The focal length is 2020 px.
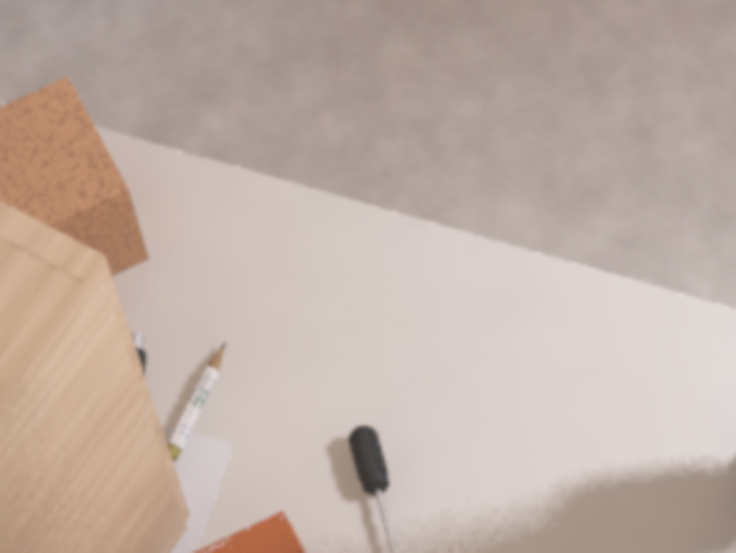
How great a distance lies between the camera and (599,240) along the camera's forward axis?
2230mm

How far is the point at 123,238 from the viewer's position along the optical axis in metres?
1.361

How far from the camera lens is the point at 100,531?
1.163 meters

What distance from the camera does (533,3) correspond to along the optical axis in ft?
7.861

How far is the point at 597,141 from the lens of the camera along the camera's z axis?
2.295 metres

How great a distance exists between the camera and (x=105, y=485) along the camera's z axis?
1139 millimetres

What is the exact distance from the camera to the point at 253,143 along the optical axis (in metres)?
2.321

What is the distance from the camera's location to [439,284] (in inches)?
54.13
